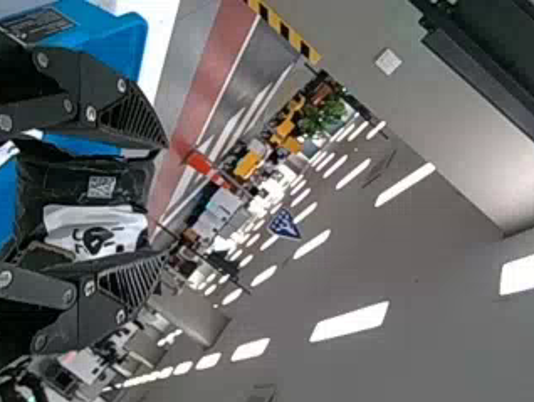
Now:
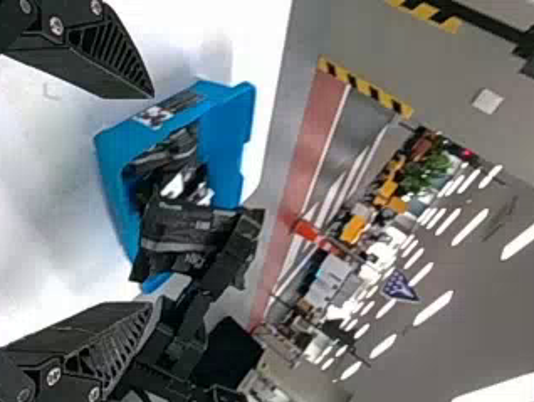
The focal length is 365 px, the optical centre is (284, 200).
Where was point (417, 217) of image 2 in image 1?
[308, 159]
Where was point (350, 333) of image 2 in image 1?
[234, 263]
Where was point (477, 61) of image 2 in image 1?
[386, 19]
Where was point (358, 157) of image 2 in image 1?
[260, 92]
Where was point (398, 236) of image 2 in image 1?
[289, 174]
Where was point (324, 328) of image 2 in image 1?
[210, 259]
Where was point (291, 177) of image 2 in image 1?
[188, 106]
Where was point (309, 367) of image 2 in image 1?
[192, 293]
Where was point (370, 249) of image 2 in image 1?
[261, 185]
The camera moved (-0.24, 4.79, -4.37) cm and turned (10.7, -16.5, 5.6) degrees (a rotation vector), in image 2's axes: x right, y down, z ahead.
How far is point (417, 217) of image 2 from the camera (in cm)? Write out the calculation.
Match in image 1: (308, 159)
Lens distortion: small
With the camera's turn undone = (308, 159) rotated by (-10.7, 16.5, -5.6) degrees = (417, 220)
Shift in y = 220 - 217 = 3 px, too small to triangulate
Depth: about 957.1 cm
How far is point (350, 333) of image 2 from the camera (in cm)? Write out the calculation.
Match in image 1: (234, 263)
Lens distortion: small
With the camera's turn undone = (234, 263) rotated by (-10.7, 16.5, -5.6) degrees = (350, 337)
Shift in y = 337 - 333 = 4 px, too small to triangulate
Depth: about 814.9 cm
